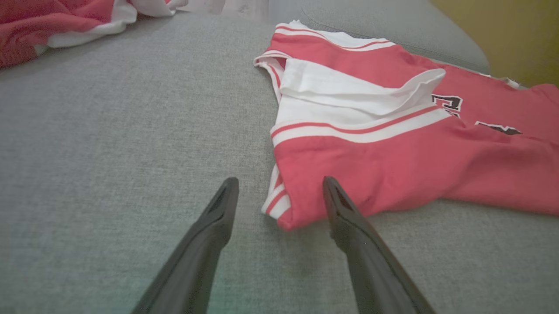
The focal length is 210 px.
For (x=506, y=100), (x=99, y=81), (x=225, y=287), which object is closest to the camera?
(x=225, y=287)

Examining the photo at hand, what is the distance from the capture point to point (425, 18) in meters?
0.52

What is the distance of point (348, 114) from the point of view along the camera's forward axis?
0.16 metres

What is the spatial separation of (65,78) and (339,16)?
0.48m

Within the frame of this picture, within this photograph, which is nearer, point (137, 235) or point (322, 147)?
point (137, 235)

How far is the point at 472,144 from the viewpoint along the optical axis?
158mm

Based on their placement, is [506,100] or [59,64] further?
[506,100]

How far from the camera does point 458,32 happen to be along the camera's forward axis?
21.78 inches

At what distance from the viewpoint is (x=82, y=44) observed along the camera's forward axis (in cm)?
17.5

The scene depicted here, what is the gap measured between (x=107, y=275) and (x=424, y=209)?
0.18 meters

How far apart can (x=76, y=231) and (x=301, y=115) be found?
0.466ft

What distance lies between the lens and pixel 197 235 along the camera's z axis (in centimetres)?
7.2

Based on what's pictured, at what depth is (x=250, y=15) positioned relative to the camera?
1.16 meters

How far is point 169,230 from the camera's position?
4.12 inches

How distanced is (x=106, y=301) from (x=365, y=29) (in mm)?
560

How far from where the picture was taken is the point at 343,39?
10.00 inches

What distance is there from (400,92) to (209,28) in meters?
0.21

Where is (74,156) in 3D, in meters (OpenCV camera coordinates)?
(-0.116, -0.005, 0.115)

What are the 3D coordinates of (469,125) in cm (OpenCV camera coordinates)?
(15.9, -3.4, 17.3)

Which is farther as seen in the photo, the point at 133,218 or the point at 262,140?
the point at 262,140

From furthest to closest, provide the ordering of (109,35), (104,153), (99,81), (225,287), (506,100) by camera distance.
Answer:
(506,100) > (109,35) > (99,81) > (104,153) > (225,287)

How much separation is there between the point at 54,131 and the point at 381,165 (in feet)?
0.67

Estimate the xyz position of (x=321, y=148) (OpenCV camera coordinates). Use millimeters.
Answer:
(25, -11, 130)
